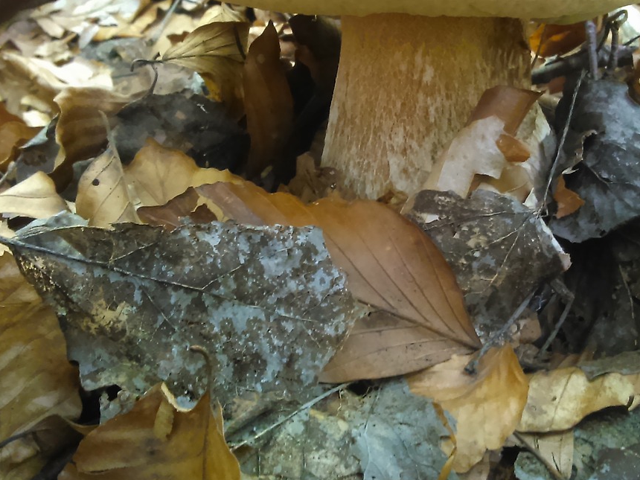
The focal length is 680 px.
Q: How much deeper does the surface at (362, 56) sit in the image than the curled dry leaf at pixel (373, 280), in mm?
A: 51 millimetres.
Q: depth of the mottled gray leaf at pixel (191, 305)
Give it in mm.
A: 145 millimetres.
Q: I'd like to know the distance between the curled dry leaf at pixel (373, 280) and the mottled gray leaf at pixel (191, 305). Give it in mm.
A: 41 millimetres.
